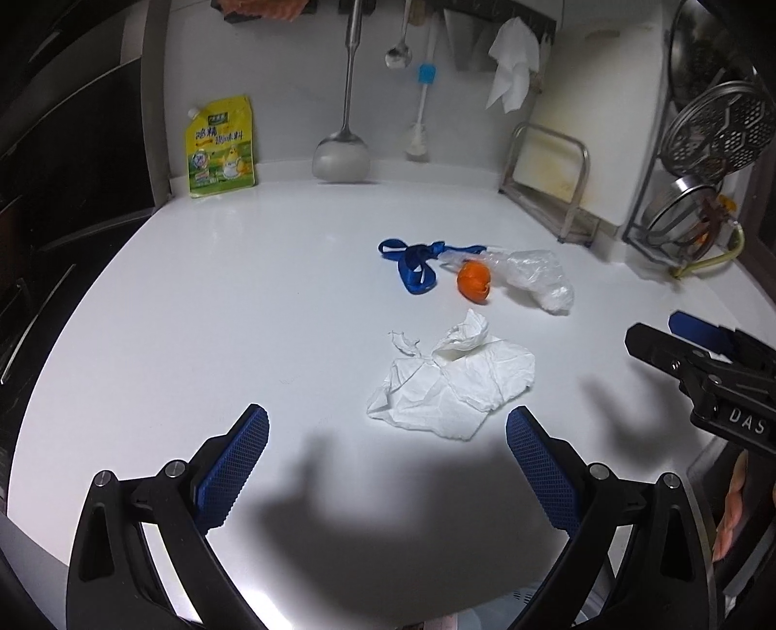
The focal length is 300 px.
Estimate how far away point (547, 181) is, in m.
0.413
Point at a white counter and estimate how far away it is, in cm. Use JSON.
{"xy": [203, 310], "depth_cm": 21.8}
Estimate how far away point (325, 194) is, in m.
0.426
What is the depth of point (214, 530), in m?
0.105
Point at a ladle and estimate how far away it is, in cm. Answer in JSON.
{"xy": [340, 155], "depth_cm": 40.8}
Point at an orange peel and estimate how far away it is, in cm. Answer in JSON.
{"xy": [474, 281], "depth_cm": 24.8}
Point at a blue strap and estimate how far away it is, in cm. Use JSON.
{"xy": [412, 264], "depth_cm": 26.6}
